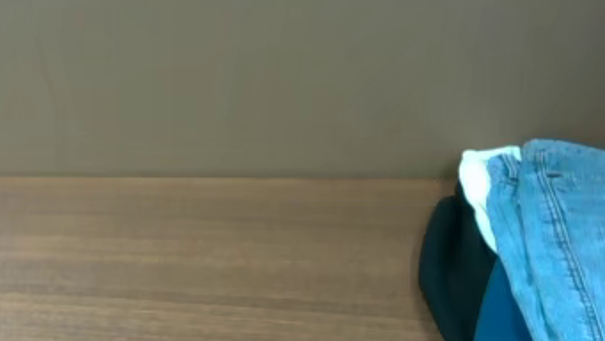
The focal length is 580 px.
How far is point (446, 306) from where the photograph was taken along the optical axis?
412 mm

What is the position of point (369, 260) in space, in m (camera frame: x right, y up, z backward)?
(0.053, -0.074, -0.488)

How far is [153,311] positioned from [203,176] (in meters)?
0.24

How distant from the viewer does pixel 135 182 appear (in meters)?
0.62

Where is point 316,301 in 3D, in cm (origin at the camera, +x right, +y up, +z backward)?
(0.9, -9.7, -43.3)

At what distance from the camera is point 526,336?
1.200ft

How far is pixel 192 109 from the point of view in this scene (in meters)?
0.60

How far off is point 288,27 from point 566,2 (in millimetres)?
241

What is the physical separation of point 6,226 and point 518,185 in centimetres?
47.2

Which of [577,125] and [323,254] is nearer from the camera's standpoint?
[323,254]

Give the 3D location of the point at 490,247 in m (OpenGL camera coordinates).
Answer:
(0.141, -0.060, -0.472)

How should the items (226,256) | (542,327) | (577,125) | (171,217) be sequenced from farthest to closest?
(577,125) → (171,217) → (226,256) → (542,327)

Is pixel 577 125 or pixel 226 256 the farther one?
pixel 577 125

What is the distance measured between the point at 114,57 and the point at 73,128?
97 mm

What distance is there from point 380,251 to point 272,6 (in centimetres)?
24.7

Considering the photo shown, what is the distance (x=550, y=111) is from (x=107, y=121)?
1.457 feet

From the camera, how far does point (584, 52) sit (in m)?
0.58

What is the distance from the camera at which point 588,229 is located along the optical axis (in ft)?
1.48

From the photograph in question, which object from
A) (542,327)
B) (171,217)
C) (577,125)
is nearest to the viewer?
(542,327)

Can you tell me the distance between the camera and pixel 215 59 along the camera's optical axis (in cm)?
57.8

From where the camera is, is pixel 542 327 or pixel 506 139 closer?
pixel 542 327

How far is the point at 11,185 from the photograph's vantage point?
609 mm

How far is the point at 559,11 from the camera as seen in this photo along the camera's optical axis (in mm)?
567
